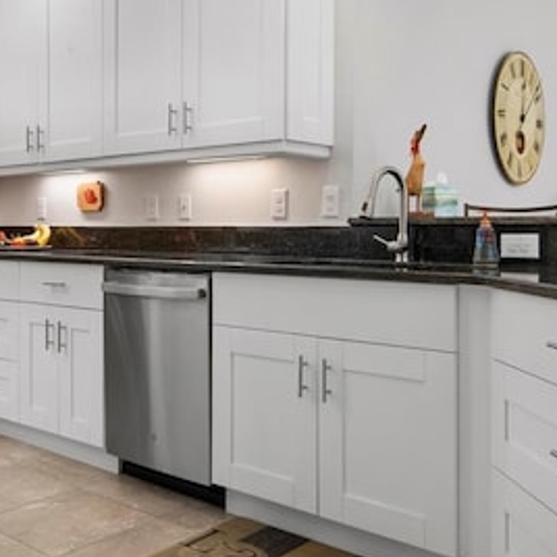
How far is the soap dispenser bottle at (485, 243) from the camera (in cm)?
250.2
